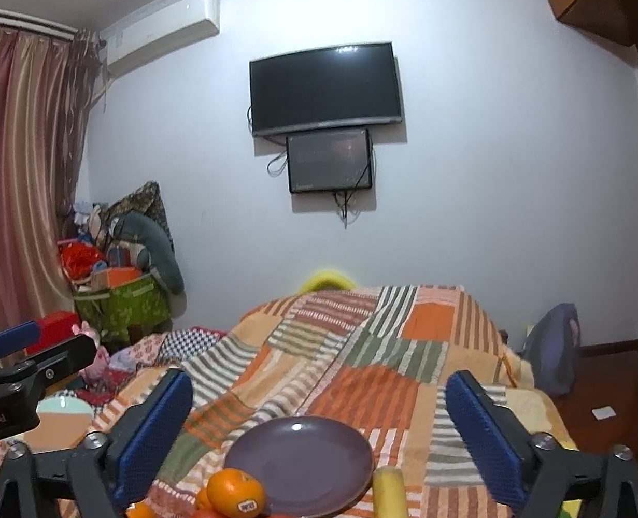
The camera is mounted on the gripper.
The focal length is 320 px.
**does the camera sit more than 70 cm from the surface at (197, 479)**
No.

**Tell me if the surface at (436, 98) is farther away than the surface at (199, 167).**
No.

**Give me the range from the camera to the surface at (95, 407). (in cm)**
70

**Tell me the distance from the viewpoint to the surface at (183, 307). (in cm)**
182

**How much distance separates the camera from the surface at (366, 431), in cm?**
42

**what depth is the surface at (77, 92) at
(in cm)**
150

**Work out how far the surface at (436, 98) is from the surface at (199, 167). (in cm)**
129

